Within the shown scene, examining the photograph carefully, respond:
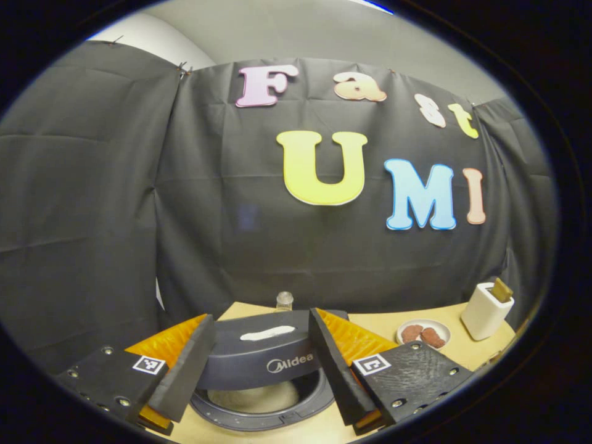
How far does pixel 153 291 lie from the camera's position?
675 millimetres

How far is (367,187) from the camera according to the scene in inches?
28.95

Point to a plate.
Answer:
[423, 335]

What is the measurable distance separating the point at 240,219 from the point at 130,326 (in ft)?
2.467

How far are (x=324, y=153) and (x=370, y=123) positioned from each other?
295 mm

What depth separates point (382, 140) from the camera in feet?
2.404

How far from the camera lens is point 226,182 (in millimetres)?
764

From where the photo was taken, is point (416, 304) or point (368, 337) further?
point (416, 304)

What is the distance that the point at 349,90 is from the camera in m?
0.752

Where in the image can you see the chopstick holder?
[485,311]

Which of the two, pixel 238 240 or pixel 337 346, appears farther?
pixel 238 240

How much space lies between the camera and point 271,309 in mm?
743

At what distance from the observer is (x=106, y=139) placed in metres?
0.430

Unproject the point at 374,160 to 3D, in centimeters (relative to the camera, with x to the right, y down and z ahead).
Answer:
(33.2, -28.5, 73.6)

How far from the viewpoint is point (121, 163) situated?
0.526 metres

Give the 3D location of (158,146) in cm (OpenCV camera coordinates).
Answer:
(-64.9, -42.8, 71.5)

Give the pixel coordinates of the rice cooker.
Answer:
(264, 370)

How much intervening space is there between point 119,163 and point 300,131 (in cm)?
77.9

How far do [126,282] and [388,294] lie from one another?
1108mm

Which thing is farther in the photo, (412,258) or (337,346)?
(412,258)
